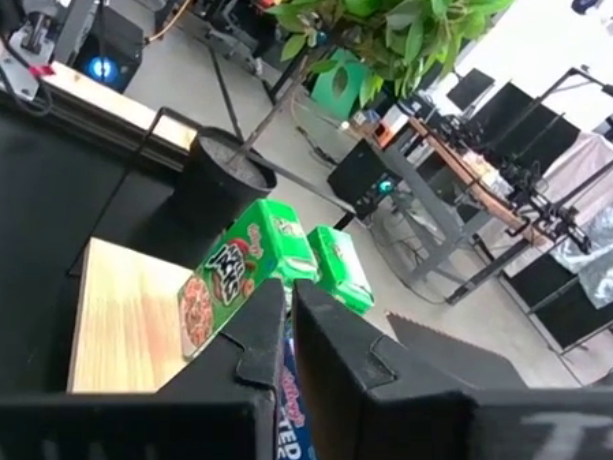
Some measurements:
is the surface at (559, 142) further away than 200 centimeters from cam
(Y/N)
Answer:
Y
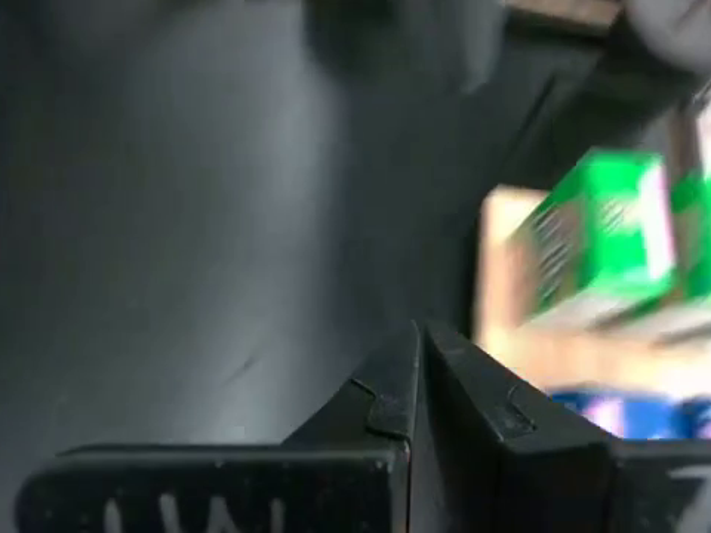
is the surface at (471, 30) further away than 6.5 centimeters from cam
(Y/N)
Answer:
Y
